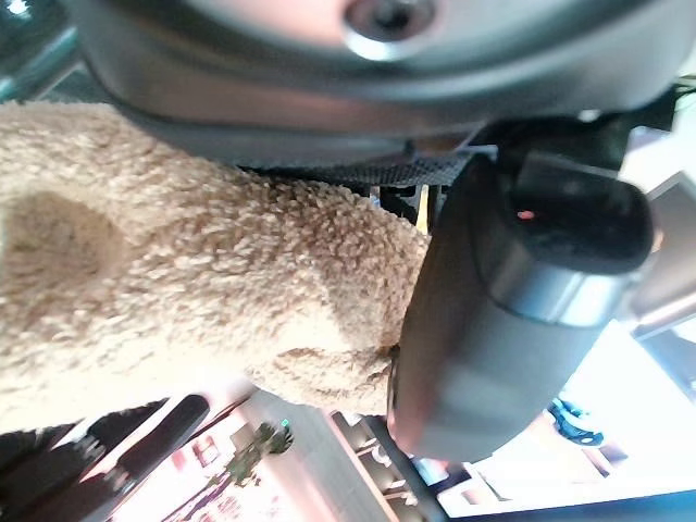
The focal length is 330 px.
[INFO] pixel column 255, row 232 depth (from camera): 8 cm
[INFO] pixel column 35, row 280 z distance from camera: 7 cm
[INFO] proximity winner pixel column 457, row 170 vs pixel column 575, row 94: Pixel column 575, row 94
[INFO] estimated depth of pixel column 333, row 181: 8 cm
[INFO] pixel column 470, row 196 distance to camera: 6 cm
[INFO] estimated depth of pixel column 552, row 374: 7 cm
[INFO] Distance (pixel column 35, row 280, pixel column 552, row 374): 11 cm
